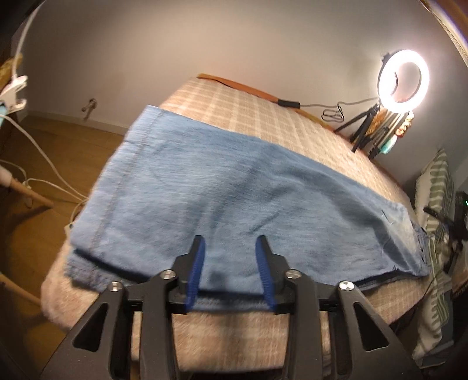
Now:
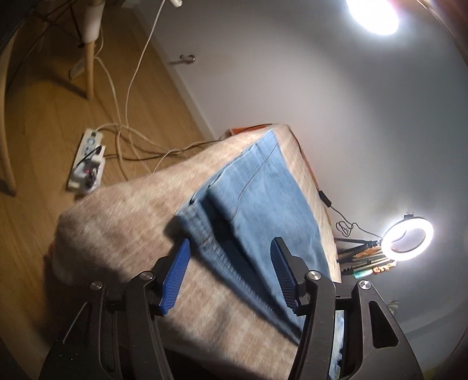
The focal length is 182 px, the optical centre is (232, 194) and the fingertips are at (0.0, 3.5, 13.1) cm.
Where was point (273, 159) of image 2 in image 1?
[154, 134]
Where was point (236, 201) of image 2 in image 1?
[97, 225]
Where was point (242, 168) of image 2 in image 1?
[105, 183]
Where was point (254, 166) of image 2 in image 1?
[121, 167]
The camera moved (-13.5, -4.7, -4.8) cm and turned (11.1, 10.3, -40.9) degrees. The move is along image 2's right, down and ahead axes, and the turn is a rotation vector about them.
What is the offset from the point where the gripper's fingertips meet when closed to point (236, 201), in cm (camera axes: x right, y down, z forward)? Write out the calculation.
Same point in image 1: (97, 225)
Lens distortion: too large to triangulate
Depth ≈ 14.4 cm
Right of the camera = (x - centre x) · depth / focal length = (236 - 232) · 14.4 / 182 = 0.3 cm
Down from the camera = (y - centre y) · depth / focal length = (201 - 194) · 14.4 / 182 = 0.6 cm
From the fingertips = (right, down, depth) - fingertips = (0.3, 0.6, 14.4) - (0.0, 3.5, 13.1) = (0.3, -2.9, 1.3) cm
Between the fingers? no
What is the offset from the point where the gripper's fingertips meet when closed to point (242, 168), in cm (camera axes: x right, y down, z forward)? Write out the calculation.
Same point in image 1: (105, 183)
Lens distortion: too large to triangulate
Depth ≈ 17.4 cm
Right of the camera = (x - centre x) · depth / focal length = (242 - 232) · 17.4 / 182 = 1.0 cm
Down from the camera = (y - centre y) · depth / focal length = (168 - 194) · 17.4 / 182 = -2.5 cm
From the fingertips = (right, down, depth) - fingertips = (1.0, -2.5, 17.4) - (0.0, 3.5, 13.1) = (1.0, -6.0, 4.3) cm
Between the fingers? no
